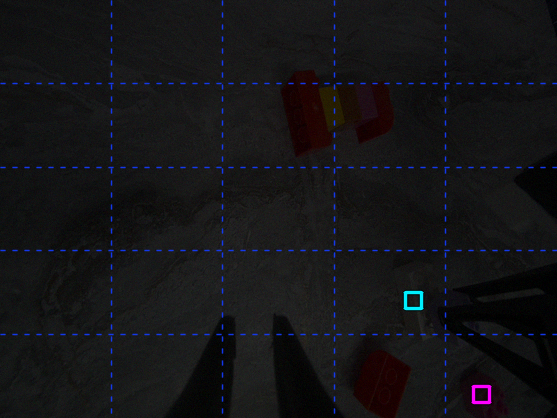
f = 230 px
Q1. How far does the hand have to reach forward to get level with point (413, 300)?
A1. The forward distance from the fingertips along the gripper's axis to point (413, 300) is 10.3 centimetres.

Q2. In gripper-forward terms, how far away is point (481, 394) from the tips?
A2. The fingertips would come level with point (481, 394) after a forward move of 6.9 centimetres.

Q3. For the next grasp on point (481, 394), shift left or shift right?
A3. The lateral correction needed for point (481, 394) is to the right.

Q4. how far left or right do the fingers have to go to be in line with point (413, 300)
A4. Centering the tool tip on point (413, 300) calls for a sideways translation of 15.9 centimetres to the right.

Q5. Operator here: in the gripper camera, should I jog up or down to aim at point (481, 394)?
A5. From the wrist cam's viewpoint, getting the tool on point (481, 394) means going down.

